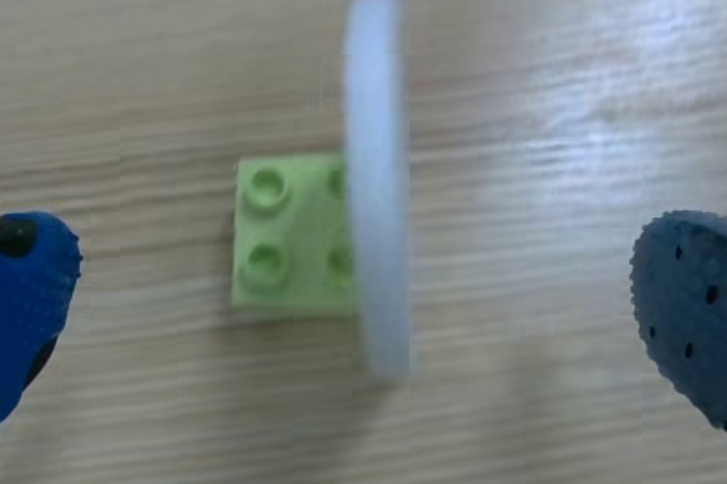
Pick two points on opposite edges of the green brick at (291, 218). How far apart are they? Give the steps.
True size ~ 3.7 cm
Edge pixels: (290, 157), (294, 316)
Size in pixels = sqrt((294 - 290)**2 + (316 - 157)**2) = 159 px
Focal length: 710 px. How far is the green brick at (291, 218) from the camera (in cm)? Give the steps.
Distance from the camera = focal length * true size / size in pixels = 710 * 3.7 / 159 = 16.5 cm
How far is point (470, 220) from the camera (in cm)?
17.4
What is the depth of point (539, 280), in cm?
16.8
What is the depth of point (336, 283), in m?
0.156
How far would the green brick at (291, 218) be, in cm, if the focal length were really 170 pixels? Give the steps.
Distance from the camera = focal length * true size / size in pixels = 170 * 3.7 / 159 = 4.0 cm
